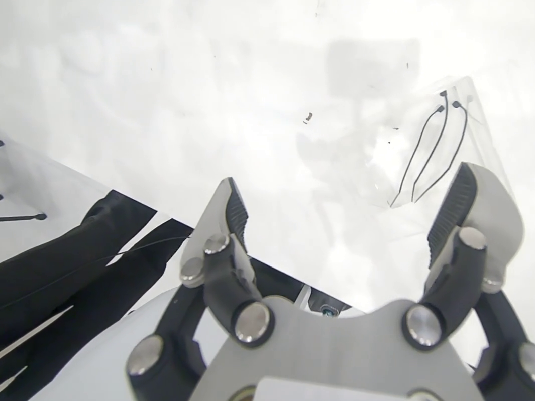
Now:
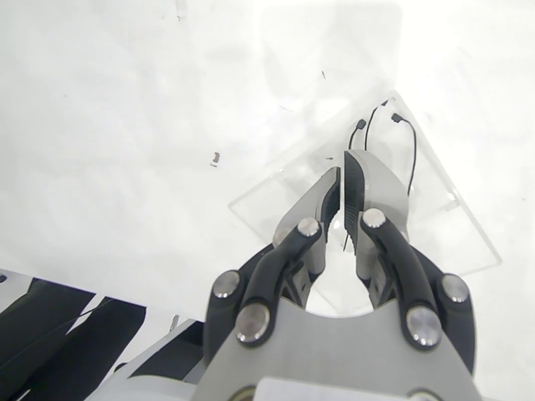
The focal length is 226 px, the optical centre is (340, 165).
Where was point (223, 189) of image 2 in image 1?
[306, 143]
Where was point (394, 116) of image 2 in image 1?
[455, 102]
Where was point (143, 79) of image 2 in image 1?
[275, 53]
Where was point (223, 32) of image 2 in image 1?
[344, 27]
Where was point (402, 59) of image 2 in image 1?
[469, 61]
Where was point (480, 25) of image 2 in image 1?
[532, 43]
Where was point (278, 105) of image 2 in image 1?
[368, 83]
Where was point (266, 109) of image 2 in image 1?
[359, 85]
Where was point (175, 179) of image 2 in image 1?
[272, 130]
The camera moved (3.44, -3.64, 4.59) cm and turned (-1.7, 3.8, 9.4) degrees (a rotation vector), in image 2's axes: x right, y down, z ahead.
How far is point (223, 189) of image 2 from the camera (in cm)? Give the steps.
In image 1: (306, 143)
Lens distortion: small
Corrected for the turn = (306, 143) rotated by (1.7, -3.8, -9.4) degrees = (287, 143)
Shift in x = 287 − 223 = 64 px
Pixels from centre = 287 − 340 = -53 px
Depth = (focal length × move right − pixels from centre × move ahead) ÷ shift = (226 × 3.44 − (-53) × 4.59) ÷ 64 = (777.44 − (-243.27)) ÷ 64 = 1020.71 ÷ 64 = 15.9 cm
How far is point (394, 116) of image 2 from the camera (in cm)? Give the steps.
In image 1: (455, 102)
Lens distortion: small
Corrected for the turn = (455, 102) rotated by (1.7, -3.8, -9.4) degrees = (426, 80)
Shift in y = 80 − 116 = -36 px
Pixels from centre = 80 − 165 = -85 px
Depth = (focal length × move down − pixels from centre × move ahead) ÷ shift = (226 × (-3.64) − (-85) × 4.59) ÷ (-36) = (-822.64 − (-390.15)) ÷ (-36) = -432.49 ÷ (-36) = 12.0 cm
